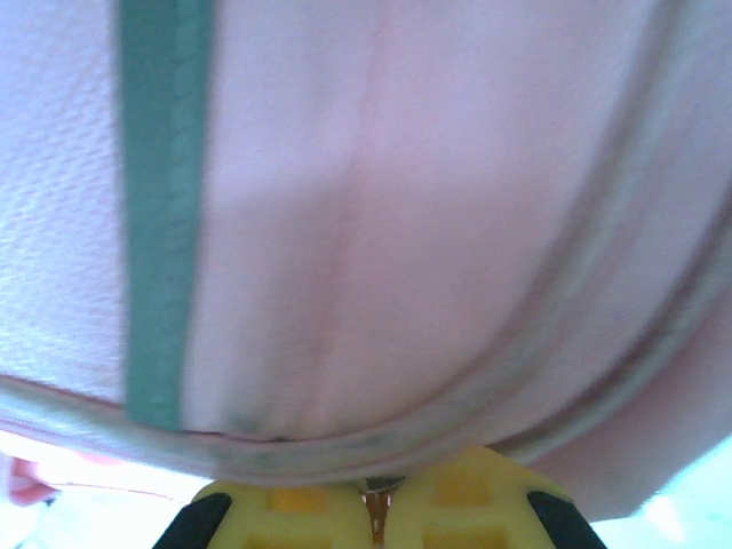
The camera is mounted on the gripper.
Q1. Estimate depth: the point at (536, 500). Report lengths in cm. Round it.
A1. around 6 cm

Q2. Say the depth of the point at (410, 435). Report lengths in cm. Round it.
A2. around 7 cm

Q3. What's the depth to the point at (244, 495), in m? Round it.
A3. around 0.06 m

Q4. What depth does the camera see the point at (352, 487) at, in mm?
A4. around 67 mm

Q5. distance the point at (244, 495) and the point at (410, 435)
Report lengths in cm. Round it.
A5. around 3 cm

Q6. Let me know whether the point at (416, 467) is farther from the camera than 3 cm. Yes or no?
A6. yes

